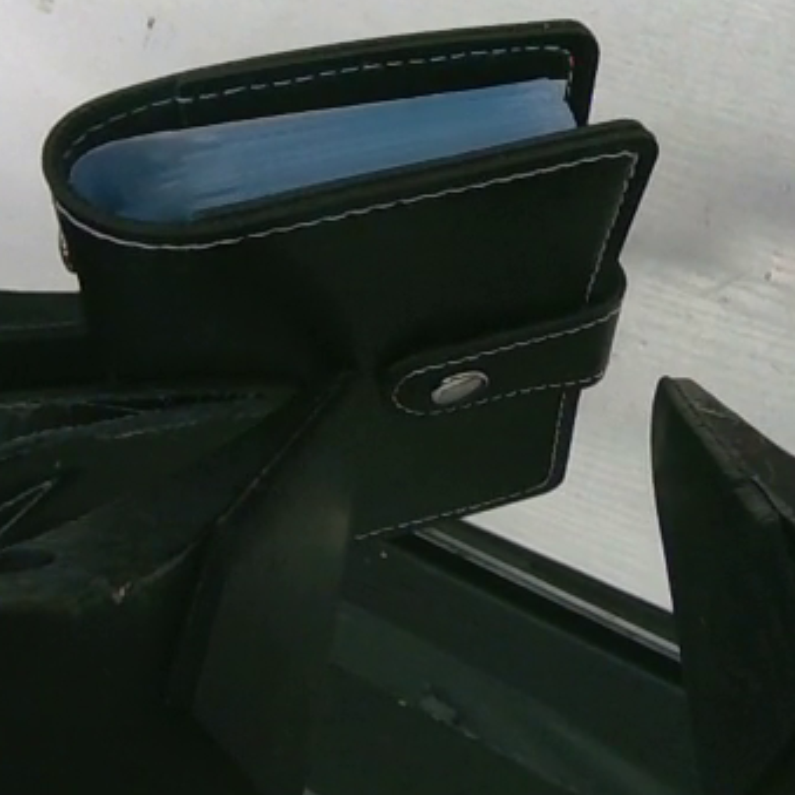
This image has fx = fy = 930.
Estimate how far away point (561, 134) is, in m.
0.12
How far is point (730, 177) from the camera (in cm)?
27.3
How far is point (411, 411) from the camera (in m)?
0.15
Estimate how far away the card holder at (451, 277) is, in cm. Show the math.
Physical size ≈ 7.7 cm
Edges: (92, 339), (624, 237)
Size in pixels = √((624 − 92)² + (339 − 237)²) = 542 px
Distance from the camera = focal length × physical size / size in pixels = 930 × 7.7 / 542 = 13.2 cm
